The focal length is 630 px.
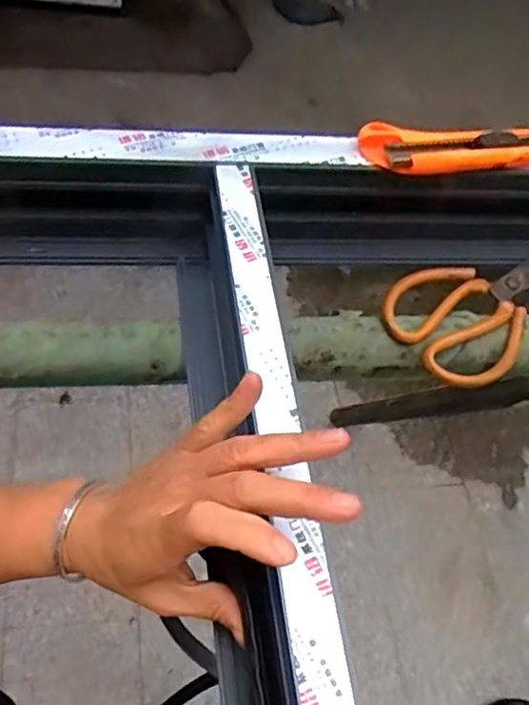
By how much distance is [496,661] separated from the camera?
4.619ft

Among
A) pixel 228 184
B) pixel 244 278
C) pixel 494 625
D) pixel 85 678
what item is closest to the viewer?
pixel 244 278

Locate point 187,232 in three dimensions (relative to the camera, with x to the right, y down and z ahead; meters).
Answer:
(-0.062, -0.091, 0.501)

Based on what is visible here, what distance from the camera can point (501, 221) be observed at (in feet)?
1.82

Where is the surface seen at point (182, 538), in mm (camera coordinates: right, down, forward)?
(-37, 84, 272)

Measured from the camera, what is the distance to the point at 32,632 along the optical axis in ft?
4.21

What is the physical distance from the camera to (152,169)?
450 millimetres

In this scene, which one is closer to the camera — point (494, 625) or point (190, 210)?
point (190, 210)

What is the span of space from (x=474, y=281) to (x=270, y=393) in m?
0.25

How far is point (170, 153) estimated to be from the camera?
1.501ft

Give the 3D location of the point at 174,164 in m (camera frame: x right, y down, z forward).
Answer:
(-0.065, -0.128, 0.453)

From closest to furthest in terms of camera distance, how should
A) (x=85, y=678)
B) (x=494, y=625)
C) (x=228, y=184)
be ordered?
1. (x=228, y=184)
2. (x=85, y=678)
3. (x=494, y=625)

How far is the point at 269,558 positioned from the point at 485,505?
1.55m

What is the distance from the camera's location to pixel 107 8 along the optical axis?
2.31 meters

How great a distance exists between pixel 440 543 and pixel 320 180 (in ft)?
4.30

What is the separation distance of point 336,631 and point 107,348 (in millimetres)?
256

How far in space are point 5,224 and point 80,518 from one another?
0.25 m

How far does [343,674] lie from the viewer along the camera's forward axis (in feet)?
0.88

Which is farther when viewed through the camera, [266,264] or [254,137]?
[254,137]

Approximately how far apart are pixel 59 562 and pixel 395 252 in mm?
374

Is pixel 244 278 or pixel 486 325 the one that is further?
pixel 486 325

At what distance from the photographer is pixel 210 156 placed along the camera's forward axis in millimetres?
460

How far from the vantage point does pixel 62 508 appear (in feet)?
1.12
